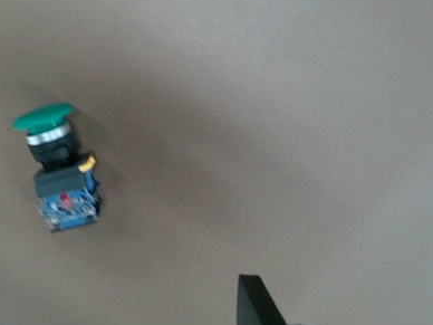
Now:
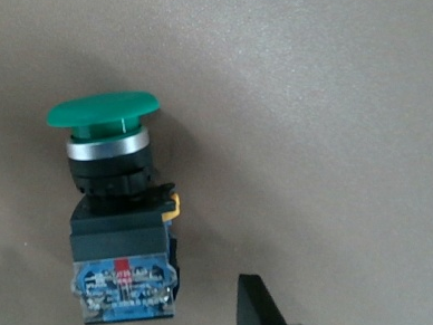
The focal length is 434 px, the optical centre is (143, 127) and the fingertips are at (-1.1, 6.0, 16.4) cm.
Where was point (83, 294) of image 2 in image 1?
[46, 216]
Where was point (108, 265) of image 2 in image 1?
[57, 198]
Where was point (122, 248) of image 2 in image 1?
[63, 188]
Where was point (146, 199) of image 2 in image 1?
[73, 160]
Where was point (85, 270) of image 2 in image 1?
[45, 202]
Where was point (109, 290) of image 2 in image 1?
[60, 212]
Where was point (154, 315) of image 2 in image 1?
[86, 222]
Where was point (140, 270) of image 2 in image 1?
[74, 199]
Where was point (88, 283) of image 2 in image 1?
[48, 209]
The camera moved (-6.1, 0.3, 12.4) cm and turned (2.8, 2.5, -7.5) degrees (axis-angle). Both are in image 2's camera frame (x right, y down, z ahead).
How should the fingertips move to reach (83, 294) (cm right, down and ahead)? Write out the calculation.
Same point in image 1: (46, 216)
Lens distortion: small
With the camera's turn undone = (46, 216) rotated by (-2.8, -2.5, 7.5) degrees = (12, 224)
Shift in x = 12 - 83 = -71 px
Pixels from centre = 12 - 143 = -131 px
Depth = (focal length × move right - pixels from centre × move ahead) / shift = (434 × (-6.1) - (-131) × 12.4) / (-71) = (-2647.4 - (-1624.4)) / (-71) = -1023 / (-71) = 14.4 cm
Right of the camera = (x - centre x) × depth / focal length = (83 - 143) × 14.4 / 434 = -2.0 cm
Down from the camera = (y - centre y) × depth / focal length = (294 - 127) × 14.4 / 434 = 5.5 cm
Offset = (right, down, depth) - fingertips = (-2.0, 5.5, 14.4) - (-1.1, 6.0, 16.4) = (-0.9, -0.5, -2.0) cm
Between the fingers? yes
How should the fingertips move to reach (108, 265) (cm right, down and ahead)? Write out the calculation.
Same point in image 1: (57, 198)
Lens distortion: small
With the camera's turn undone = (57, 198) rotated by (-2.8, -2.5, 7.5) degrees = (26, 207)
Shift in x = 26 - 108 = -82 px
Pixels from centre = 26 - 143 = -117 px
Depth = (focal length × move right - pixels from centre × move ahead) / shift = (434 × (-6.1) - (-117) × 12.4) / (-82) = (-2647.4 - (-1450.8)) / (-82) = -1196.6 / (-82) = 14.6 cm
Right of the camera = (x - centre x) × depth / focal length = (108 - 143) × 14.6 / 434 = -1.2 cm
Down from the camera = (y - centre y) × depth / focal length = (265 - 127) × 14.6 / 434 = 4.6 cm
Offset = (right, down, depth) - fingertips = (-1.2, 4.6, 14.6) - (-1.1, 6.0, 16.4) = (-0.1, -1.4, -1.8) cm
Between the fingers? maybe
